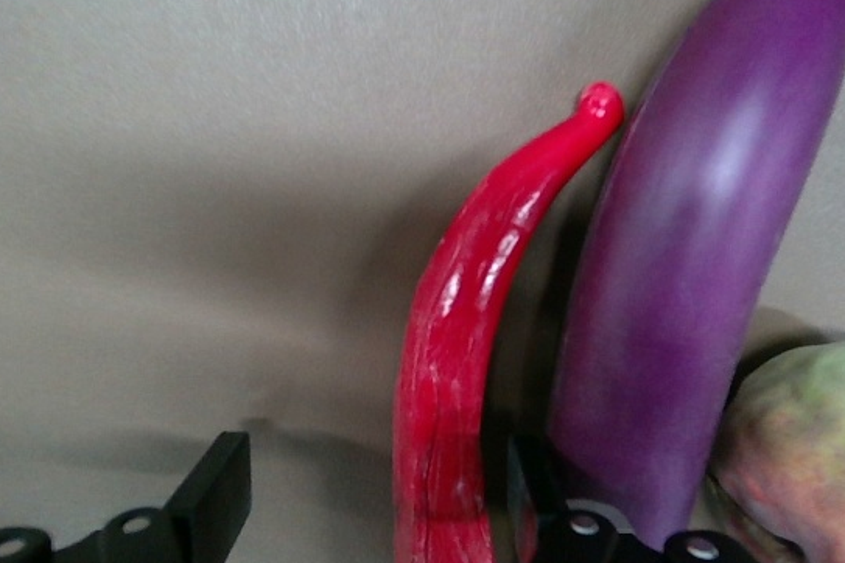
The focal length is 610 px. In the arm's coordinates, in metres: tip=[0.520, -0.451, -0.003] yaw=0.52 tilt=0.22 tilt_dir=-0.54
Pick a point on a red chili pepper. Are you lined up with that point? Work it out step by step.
Red chili pepper: pixel (459, 304)
Spot straight below the gripper: (379, 456)
Offset right in the image ~ 0.019 m
Offset up in the image ~ 0.051 m
Image right, in the arm's axes = (cos(yaw), sin(yaw)) = (cos(0.52), sin(0.52)) = (0.868, 0.497)
Image up, in the arm's axes = (-sin(yaw), cos(yaw)) = (-0.497, 0.868)
Move = offset right * image right + offset up * image up = 0.019 * (0.868, 0.497) + 0.051 * (-0.497, 0.868) = (-0.009, 0.054) m
New position = tip + move = (0.520, -0.451) + (-0.009, 0.054) = (0.511, -0.397) m
Length of the move = sqrt((-0.009)**2 + 0.054**2) = 0.055 m
Lined up (within 0.02 m)? 0.055 >= 0.02, so no
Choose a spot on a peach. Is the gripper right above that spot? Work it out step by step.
Peach: pixel (825, 475)
Spot straight below the gripper: (379, 456)
Offset right in the image ~ 0.095 m
Offset up in the image ~ 0.016 m (as if seen from straight overhead; perspective puts the point's pixel below the landing spot)
Image right, in the arm's axes = (cos(yaw), sin(yaw)) = (cos(0.52), sin(0.52)) = (0.868, 0.497)
Image up, in the arm's axes = (-sin(yaw), cos(yaw)) = (-0.497, 0.868)
Move = offset right * image right + offset up * image up = 0.095 * (0.868, 0.497) + 0.016 * (-0.497, 0.868) = (0.075, 0.061) m
New position = tip + move = (0.520, -0.451) + (0.075, 0.061) = (0.595, -0.390) m
Length of the move = sqrt(0.075**2 + 0.061**2) = 0.097 m
Lined up (within 0.02 m)? 0.097 >= 0.02, so no
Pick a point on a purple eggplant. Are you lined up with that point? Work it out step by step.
Purple eggplant: pixel (693, 272)
Spot straight below the gripper: (379, 456)
Offset right in the image ~ 0.066 m
Offset up in the image ~ 0.061 m
Image right, in the arm's axes = (cos(yaw), sin(yaw)) = (cos(0.52), sin(0.52)) = (0.868, 0.497)
Image up, in the arm's axes = (-sin(yaw), cos(yaw)) = (-0.497, 0.868)
Move = offset right * image right + offset up * image up = 0.066 * (0.868, 0.497) + 0.061 * (-0.497, 0.868) = (0.027, 0.086) m
New position = tip + move = (0.520, -0.451) + (0.027, 0.086) = (0.547, -0.365) m
Length of the move = sqrt(0.027**2 + 0.086**2) = 0.090 m
Lined up (within 0.02 m)? 0.090 >= 0.02, so no
